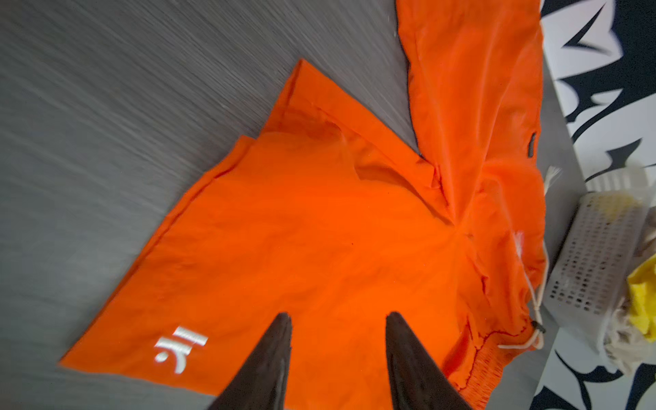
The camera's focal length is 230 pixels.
Prompt: To stretch a string straight from the camera to one object, which needs the longer string, the white logo at 181,349 or the white drawstring at 536,340?
Response: The white drawstring.

Prompt: Relative to the white drawstring at 536,340, is the camera's pointing error a leftward one?
Response: Yes.

Prompt: If the arm is centered on the white drawstring at 536,340 and needs to be centered on the white logo at 181,349, does it move right or left in the camera view?
Response: Left.

Prompt: The white logo at 181,349 would end up on which side, right or left, if the picture were turned through 180°?
Response: Right.

